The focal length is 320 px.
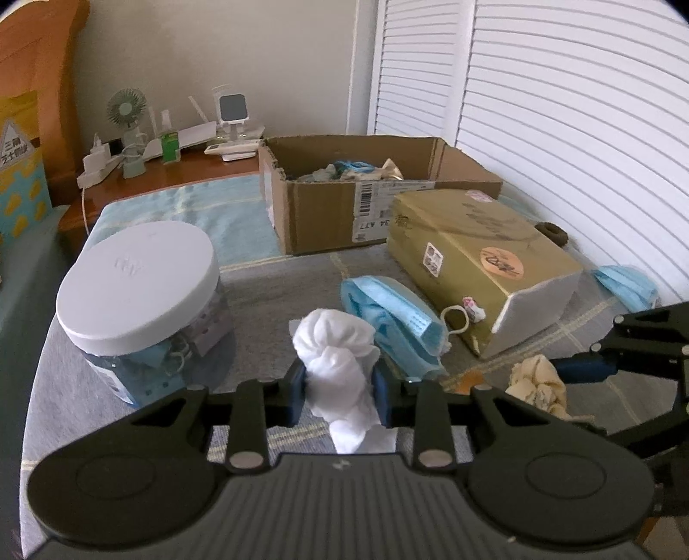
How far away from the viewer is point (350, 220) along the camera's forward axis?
260 mm

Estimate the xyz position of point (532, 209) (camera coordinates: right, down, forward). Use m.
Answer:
(0.281, -0.118, 0.398)

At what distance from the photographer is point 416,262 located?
0.774ft

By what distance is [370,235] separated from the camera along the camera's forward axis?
0.278 m

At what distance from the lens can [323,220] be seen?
252 millimetres

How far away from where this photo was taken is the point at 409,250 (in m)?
0.241

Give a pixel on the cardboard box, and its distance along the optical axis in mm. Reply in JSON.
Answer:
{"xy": [327, 216], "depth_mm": 251}

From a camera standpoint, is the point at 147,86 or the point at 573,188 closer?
the point at 573,188

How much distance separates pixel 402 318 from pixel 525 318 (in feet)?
0.280

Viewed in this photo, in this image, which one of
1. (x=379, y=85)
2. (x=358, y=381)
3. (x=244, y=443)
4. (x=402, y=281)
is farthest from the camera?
(x=379, y=85)

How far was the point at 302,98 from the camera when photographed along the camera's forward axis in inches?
32.41

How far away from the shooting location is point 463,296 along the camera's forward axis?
19.3 cm

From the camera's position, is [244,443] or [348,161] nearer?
[244,443]

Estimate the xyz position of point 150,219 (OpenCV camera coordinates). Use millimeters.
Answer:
(-217, -81, 316)

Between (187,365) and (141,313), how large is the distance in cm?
5.9

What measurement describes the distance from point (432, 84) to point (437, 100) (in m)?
0.045

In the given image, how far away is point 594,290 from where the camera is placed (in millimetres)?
254

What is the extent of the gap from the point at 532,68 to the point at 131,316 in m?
0.525
